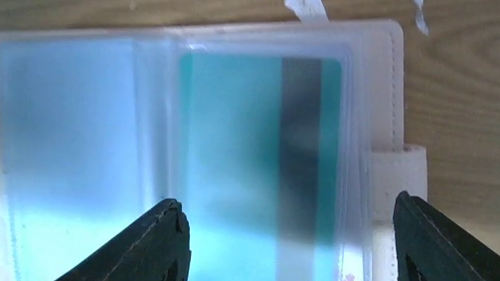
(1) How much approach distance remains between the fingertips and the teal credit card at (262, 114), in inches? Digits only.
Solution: 1.4
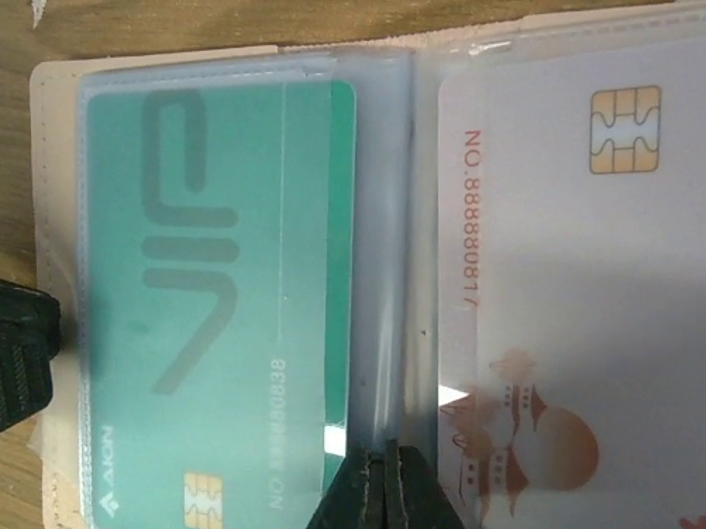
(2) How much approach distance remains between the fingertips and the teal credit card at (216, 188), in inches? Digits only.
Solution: 0.9
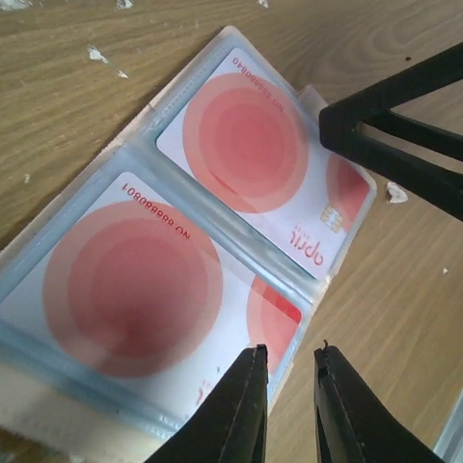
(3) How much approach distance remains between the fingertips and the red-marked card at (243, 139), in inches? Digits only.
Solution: 3.2
